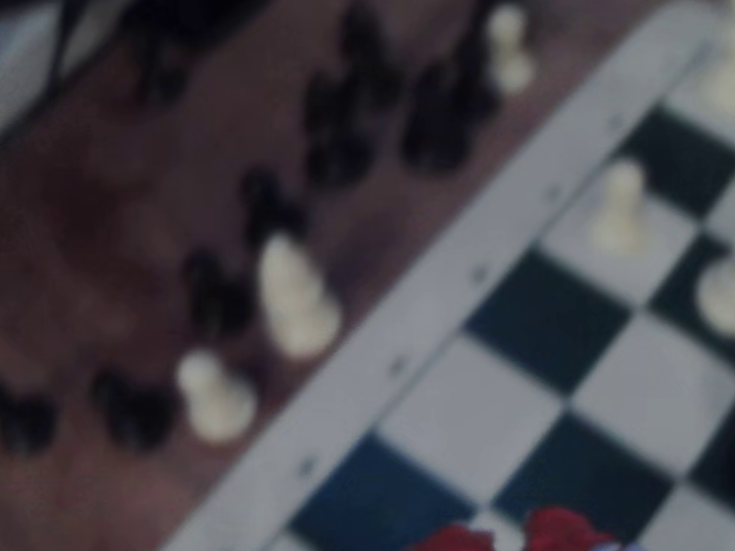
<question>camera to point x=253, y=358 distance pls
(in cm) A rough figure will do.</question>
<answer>26</answer>
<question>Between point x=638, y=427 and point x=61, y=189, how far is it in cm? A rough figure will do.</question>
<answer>20</answer>
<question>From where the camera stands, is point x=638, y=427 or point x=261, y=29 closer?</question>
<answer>point x=638, y=427</answer>
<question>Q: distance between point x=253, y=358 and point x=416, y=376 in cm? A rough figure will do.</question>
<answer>5</answer>
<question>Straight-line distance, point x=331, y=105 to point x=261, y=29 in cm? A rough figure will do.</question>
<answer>9</answer>
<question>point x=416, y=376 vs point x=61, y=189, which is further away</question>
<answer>point x=61, y=189</answer>
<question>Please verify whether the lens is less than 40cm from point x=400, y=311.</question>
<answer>yes</answer>
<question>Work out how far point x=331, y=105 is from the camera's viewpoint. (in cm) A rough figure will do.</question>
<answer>26</answer>
